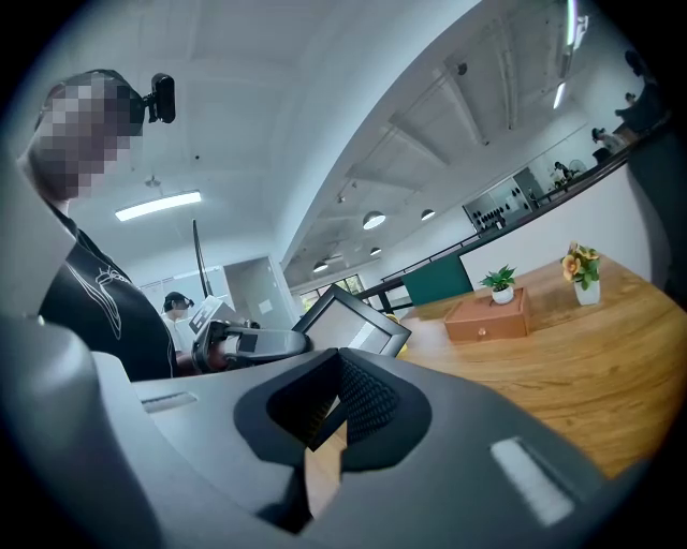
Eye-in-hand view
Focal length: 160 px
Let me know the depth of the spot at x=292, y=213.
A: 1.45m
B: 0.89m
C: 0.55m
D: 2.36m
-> D
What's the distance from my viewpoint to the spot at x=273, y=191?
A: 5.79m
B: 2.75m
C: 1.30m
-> B
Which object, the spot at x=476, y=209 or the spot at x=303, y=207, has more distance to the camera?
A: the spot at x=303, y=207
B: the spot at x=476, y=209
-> B
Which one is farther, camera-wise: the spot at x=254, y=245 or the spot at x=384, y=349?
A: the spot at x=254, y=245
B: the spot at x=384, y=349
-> A
